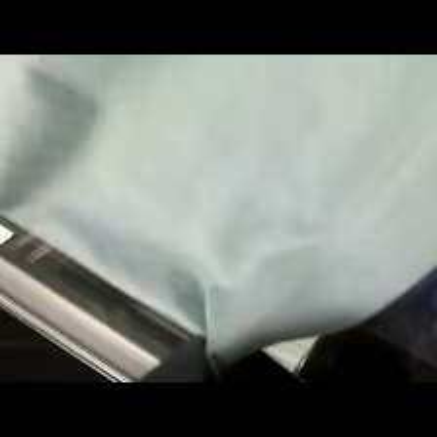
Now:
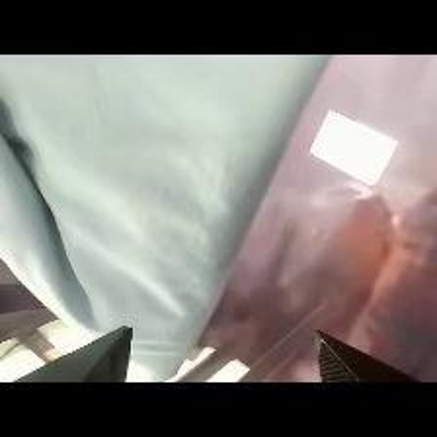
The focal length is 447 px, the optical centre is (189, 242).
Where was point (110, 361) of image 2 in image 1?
on the gripper
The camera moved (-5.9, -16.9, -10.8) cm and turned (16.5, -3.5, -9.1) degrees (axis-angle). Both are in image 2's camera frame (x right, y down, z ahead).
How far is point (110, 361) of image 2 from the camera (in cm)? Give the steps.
Match in image 1: it moves with the camera, so can't triangulate
Depth by eye: about 13.3 cm
